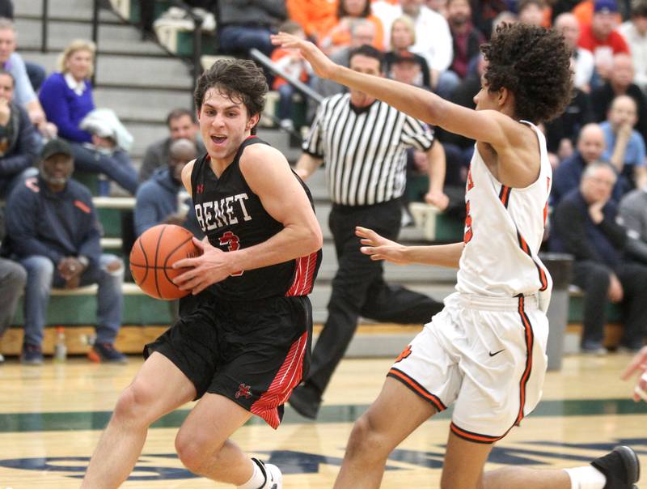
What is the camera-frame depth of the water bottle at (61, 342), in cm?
1420.3
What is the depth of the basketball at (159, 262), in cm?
698.3
